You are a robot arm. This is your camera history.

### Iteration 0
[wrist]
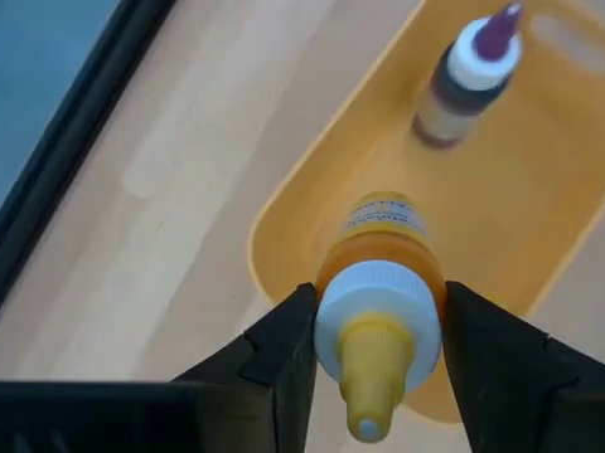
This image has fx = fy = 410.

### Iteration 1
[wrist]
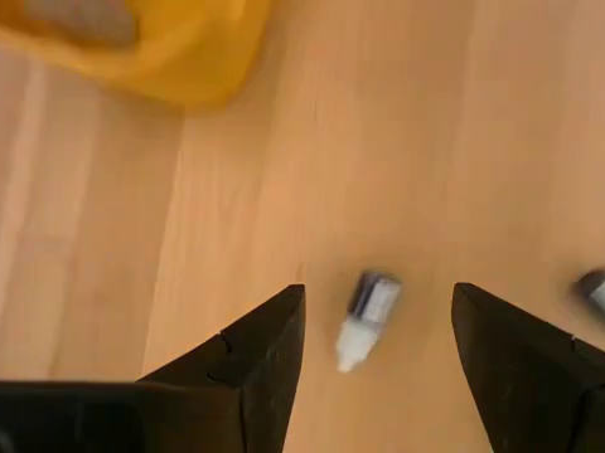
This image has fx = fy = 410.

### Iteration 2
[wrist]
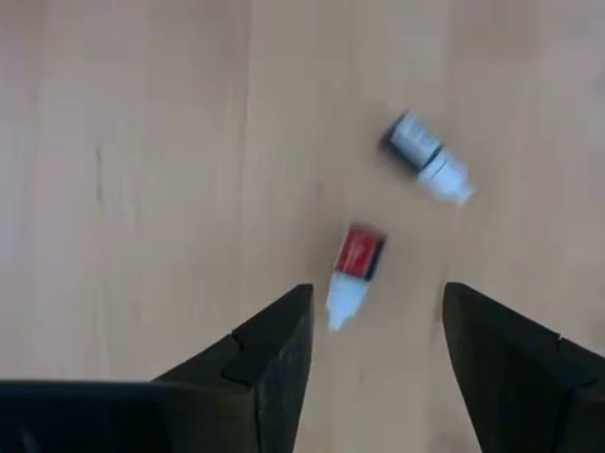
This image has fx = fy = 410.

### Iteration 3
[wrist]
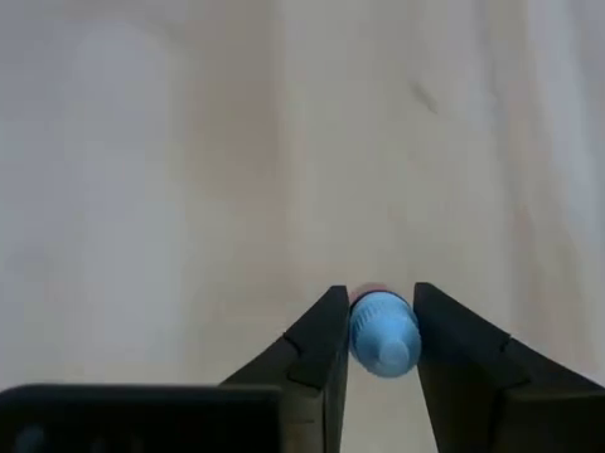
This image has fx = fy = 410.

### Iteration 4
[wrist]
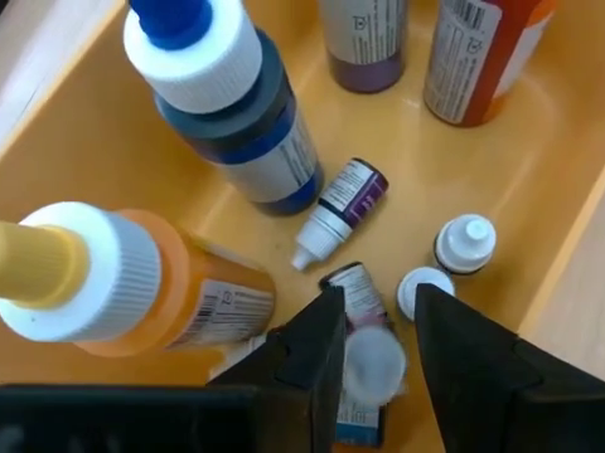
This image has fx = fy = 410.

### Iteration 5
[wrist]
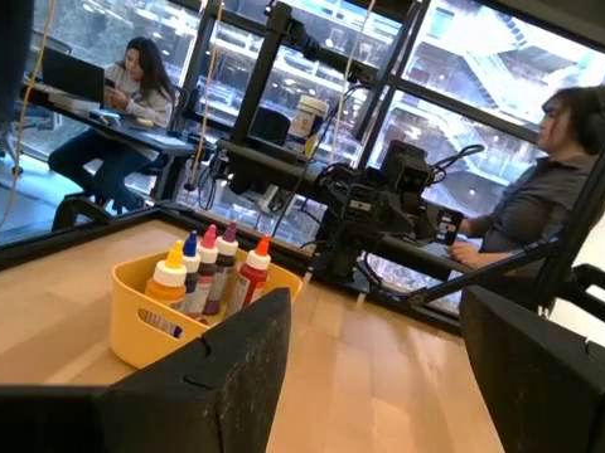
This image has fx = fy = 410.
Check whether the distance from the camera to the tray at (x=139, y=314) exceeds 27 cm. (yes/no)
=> yes
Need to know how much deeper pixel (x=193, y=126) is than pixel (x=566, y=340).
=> 315.4 cm
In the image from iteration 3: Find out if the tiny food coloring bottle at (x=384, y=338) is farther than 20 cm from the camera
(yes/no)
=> no
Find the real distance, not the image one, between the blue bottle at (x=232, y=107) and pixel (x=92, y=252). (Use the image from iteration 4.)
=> 4.6 cm
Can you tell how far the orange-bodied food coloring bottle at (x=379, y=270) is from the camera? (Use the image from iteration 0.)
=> 9.1 cm
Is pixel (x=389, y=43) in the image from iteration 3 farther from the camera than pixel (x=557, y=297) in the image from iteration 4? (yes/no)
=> yes
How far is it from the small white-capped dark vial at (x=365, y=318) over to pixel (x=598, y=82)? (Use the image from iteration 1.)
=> 16.1 cm
